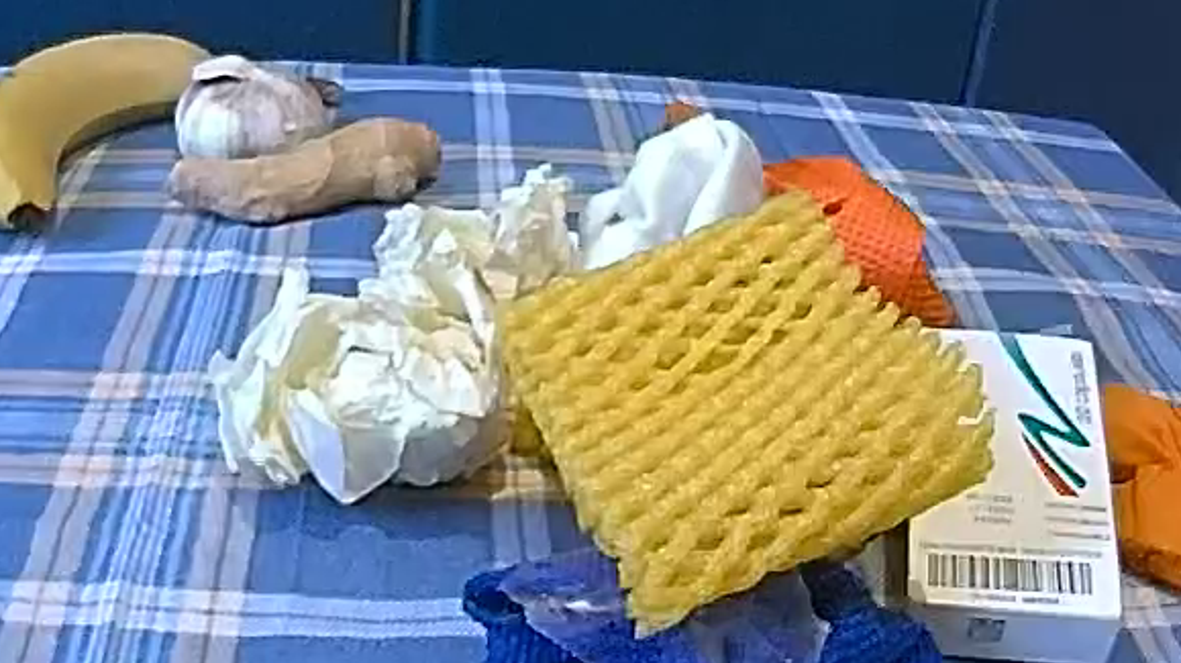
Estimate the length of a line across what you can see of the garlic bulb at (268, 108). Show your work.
True size ≈ 5.5 cm
Opposite edges: (176, 108), (333, 108)
Size in pixels = 333 − 176 = 157 px
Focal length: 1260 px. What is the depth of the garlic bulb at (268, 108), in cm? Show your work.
Depth = focal length × true size / size in pixels = 1260 × 5.5 / 157 = 44.1 cm
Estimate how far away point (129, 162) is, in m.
0.453
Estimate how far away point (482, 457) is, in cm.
29.1
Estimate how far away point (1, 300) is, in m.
0.368
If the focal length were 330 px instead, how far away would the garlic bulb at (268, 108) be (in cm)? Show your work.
Depth = focal length × true size / size in pixels = 330 × 5.5 / 157 = 11.6 cm
